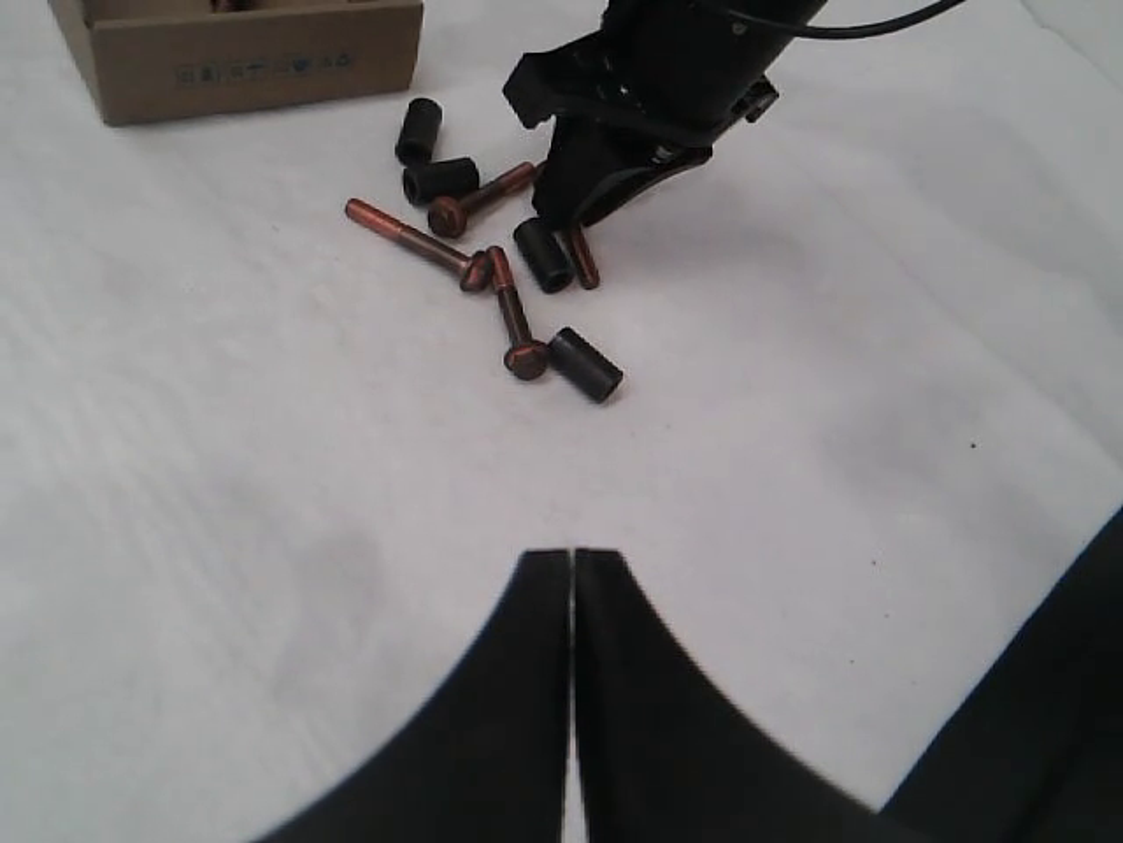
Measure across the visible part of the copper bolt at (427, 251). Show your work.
Physical span ≈ 7.3 cm
Opposite edges: (349, 219), (490, 278)
Span in pixels = √((490 - 349)² + (278 - 219)²) = 153 px
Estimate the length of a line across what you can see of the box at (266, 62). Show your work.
Physical span ≈ 15.4 cm
Opposite edges: (76, 62), (414, 62)
Span in pixels = 414 - 76 = 338 px
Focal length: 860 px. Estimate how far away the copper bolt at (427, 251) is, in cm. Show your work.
Depth = focal length × physical span / span in pixels = 860 × 7.3 / 153 = 41.0 cm
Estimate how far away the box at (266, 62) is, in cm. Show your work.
Depth = focal length × physical span / span in pixels = 860 × 15.4 / 338 = 39.2 cm
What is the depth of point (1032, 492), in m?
0.434
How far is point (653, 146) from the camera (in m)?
0.374
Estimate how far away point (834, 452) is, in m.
0.412
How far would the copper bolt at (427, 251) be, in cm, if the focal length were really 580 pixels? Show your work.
Depth = focal length × physical span / span in pixels = 580 × 7.3 / 153 = 27.7 cm
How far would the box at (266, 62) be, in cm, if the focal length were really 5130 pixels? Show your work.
Depth = focal length × physical span / span in pixels = 5130 × 15.4 / 338 = 233.7 cm
